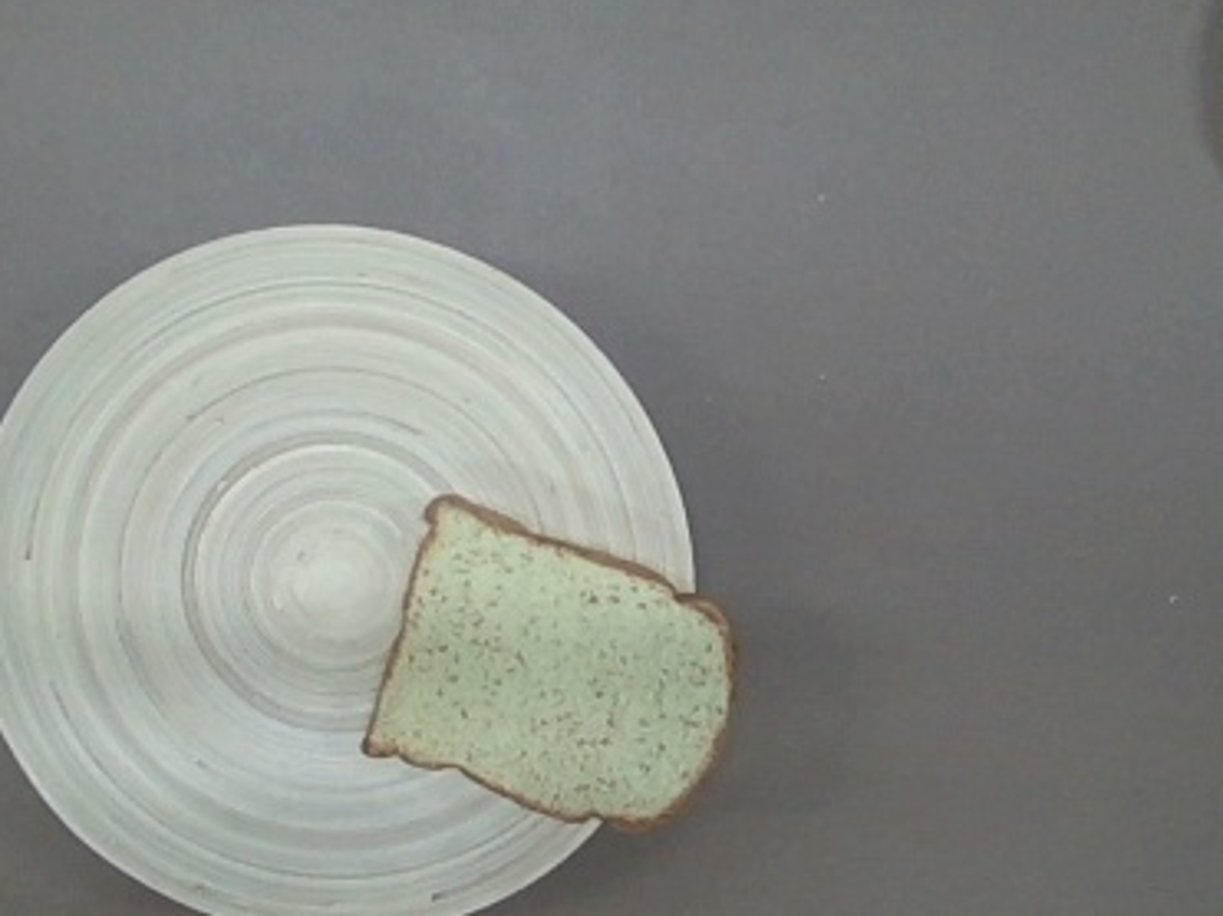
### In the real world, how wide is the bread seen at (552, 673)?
13.9 centimeters

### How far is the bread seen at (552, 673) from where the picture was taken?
52.7 centimeters

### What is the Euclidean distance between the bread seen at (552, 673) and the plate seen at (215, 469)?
16.6 centimeters

